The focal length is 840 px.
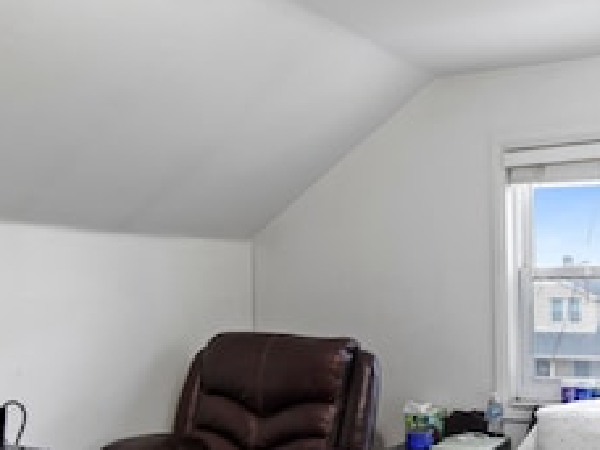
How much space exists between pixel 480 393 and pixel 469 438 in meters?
0.34

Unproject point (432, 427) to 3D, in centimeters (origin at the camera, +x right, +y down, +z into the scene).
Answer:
(63, 96, 386)

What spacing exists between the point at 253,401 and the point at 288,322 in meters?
0.81

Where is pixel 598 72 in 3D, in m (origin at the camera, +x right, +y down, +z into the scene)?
(1.37, -0.69, 3.85)

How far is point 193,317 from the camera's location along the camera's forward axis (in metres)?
4.50

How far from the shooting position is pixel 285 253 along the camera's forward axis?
4747 millimetres

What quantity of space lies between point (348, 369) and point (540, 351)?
3.10ft

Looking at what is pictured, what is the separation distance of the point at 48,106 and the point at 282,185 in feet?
5.15

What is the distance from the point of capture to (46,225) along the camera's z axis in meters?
3.80

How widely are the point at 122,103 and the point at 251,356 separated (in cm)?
134

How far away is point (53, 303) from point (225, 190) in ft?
3.25

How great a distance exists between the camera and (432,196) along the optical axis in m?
4.27

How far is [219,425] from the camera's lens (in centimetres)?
396

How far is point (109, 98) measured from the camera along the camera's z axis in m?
3.30

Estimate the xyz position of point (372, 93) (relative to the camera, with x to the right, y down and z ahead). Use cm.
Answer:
(36, -62, 415)

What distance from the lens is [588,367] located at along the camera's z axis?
3.81m

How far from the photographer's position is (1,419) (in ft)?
11.5

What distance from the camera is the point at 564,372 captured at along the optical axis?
12.7 feet

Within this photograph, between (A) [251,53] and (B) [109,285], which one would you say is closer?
(A) [251,53]

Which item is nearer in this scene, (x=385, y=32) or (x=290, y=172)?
(x=385, y=32)
